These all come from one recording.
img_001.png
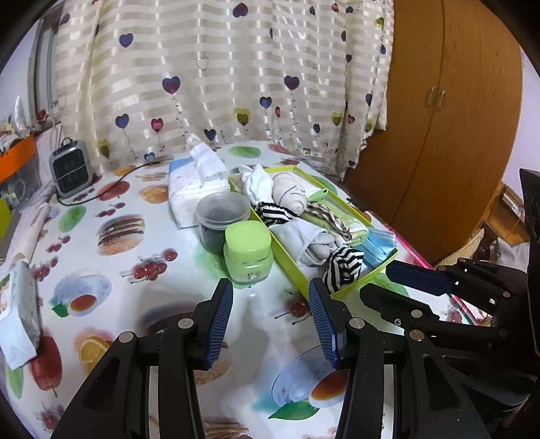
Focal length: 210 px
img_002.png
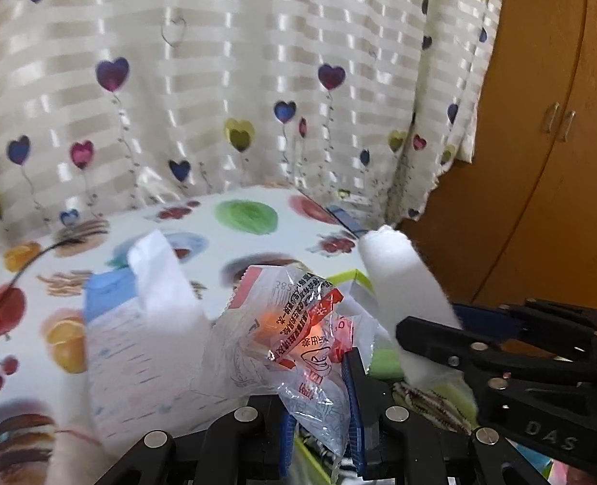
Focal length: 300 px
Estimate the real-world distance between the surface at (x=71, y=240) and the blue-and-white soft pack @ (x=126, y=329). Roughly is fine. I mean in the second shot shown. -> My estimate is 273 millimeters.
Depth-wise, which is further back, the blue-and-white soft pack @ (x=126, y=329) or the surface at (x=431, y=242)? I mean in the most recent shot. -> the surface at (x=431, y=242)
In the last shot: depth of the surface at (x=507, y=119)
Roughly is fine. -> 671 millimeters.
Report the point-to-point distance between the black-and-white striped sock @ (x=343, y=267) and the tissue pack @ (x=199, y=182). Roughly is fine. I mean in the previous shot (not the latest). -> Somewhere around 221 millimeters.
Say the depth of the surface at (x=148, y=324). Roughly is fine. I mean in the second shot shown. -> It's about 154 millimeters away.
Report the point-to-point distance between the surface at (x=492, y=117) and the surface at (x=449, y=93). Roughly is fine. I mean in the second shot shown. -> Approximately 170 millimeters.
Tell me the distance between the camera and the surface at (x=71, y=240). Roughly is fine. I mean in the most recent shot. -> 324 millimeters or so.
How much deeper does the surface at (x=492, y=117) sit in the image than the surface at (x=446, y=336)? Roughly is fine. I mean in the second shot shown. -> It's 593 millimeters deeper.
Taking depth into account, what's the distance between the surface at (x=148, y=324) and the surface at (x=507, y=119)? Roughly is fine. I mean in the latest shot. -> Just about 972 millimeters.
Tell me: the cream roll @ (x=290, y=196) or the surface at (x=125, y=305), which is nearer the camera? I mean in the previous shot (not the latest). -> Going with the surface at (x=125, y=305).
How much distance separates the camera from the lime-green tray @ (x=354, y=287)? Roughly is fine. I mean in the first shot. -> 229 millimeters.
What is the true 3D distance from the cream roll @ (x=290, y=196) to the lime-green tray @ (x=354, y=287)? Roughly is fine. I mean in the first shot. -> About 155 millimeters.
